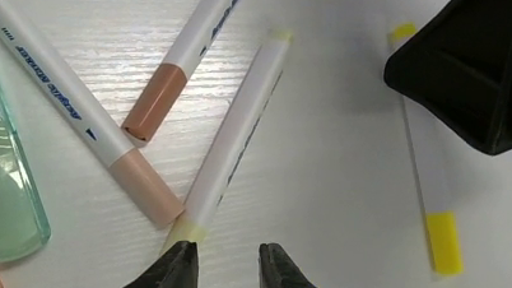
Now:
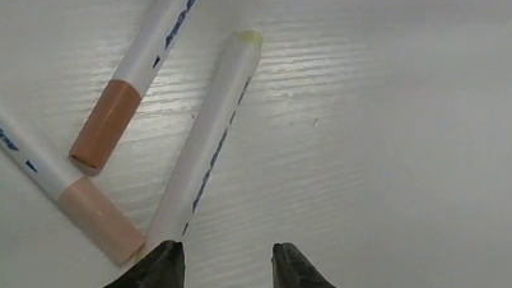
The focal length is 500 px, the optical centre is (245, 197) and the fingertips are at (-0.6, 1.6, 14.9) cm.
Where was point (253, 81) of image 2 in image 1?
[284, 75]
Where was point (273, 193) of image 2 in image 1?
[294, 174]
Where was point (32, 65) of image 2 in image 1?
[93, 44]
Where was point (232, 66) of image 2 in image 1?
[267, 60]
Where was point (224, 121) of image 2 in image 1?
[259, 108]
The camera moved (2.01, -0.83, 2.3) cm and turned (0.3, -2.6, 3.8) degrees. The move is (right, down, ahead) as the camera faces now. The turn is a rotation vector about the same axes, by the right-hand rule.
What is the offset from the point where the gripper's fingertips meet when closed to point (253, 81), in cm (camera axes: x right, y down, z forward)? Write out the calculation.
In image 1: (284, 75)
Lens distortion: small
Corrected for the turn = (284, 75) rotated by (-0.3, 2.6, -3.8) degrees = (299, 74)
Parallax in x = 299 − 253 = 46 px
Pixels from centre = 299 − 245 = 54 px
Depth = (focal length × move right − pixels from centre × move ahead) / parallax = (500 × 2.01 − 54 × 2.3) / 46 = (1005 − 124.2) / 46 = 880.8 / 46 = 19.1 cm
Right of the camera = (x − centre x) × depth / focal length = (253 − 245) × 19.1 / 500 = 0.3 cm
Down from the camera = (y − centre y) × depth / focal length = (81 − 197) × 19.1 / 500 = -4.4 cm
From the fingertips = (right, down, depth) − fingertips = (0.3, -4.4, 19.1) − (-0.6, 1.6, 14.9) = (0.9, -6.0, 4.2) cm
Between the fingers? no
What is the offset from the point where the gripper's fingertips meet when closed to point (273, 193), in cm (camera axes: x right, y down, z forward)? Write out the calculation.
In image 1: (294, 174)
Lens distortion: small
Corrected for the turn = (294, 174) rotated by (-0.3, 2.6, -3.8) degrees = (315, 173)
Parallax in x = 315 − 273 = 42 px
Pixels from centre = 315 − 245 = 70 px
Depth = (focal length × move right − pixels from centre × move ahead) / parallax = (500 × 2.01 − 70 × 2.3) / 42 = (1005 − 161) / 42 = 844 / 42 = 20.1 cm
Right of the camera = (x − centre x) × depth / focal length = (273 − 245) × 20.1 / 500 = 1.1 cm
Down from the camera = (y − centre y) × depth / focal length = (193 − 197) × 20.1 / 500 = -0.2 cm
From the fingertips = (right, down, depth) − fingertips = (1.1, -0.2, 20.1) − (-0.6, 1.6, 14.9) = (1.7, -1.8, 5.2) cm
Between the fingers? no
